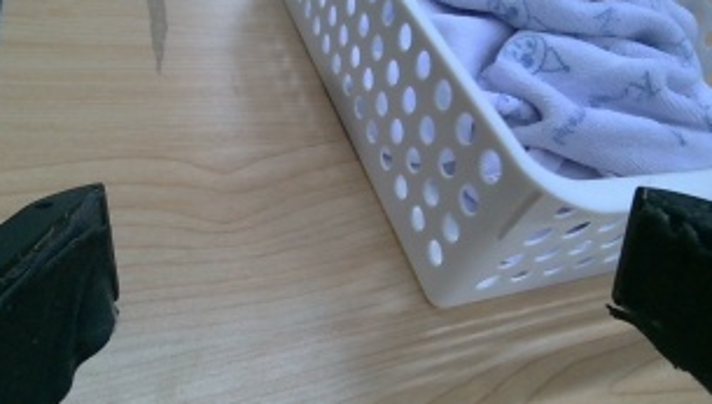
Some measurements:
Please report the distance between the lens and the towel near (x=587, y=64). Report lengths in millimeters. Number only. 218
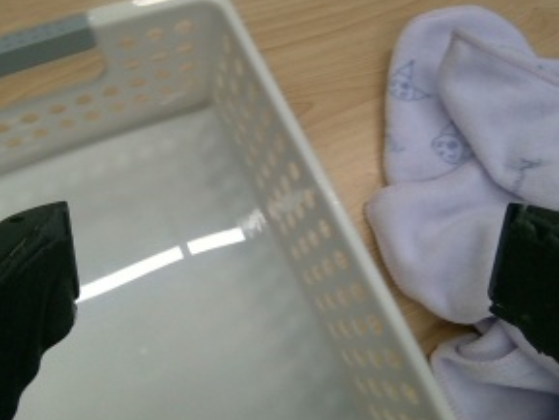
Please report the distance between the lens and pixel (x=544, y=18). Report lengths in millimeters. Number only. 349
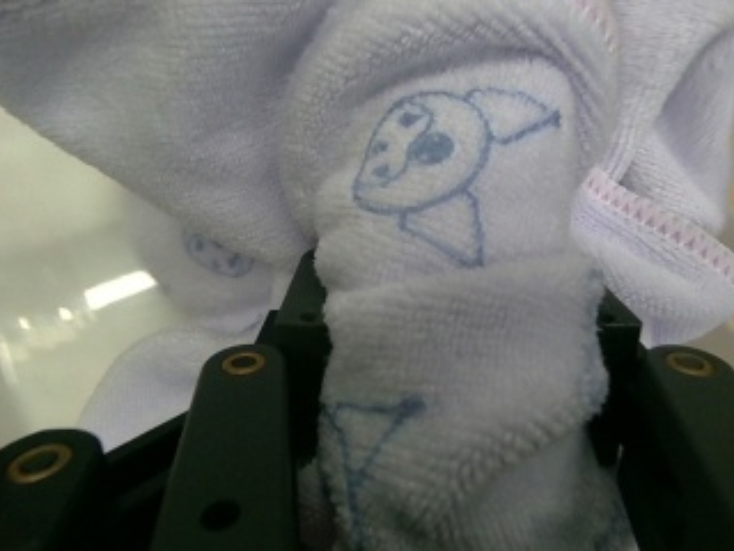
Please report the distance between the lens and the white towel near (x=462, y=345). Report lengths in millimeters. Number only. 63
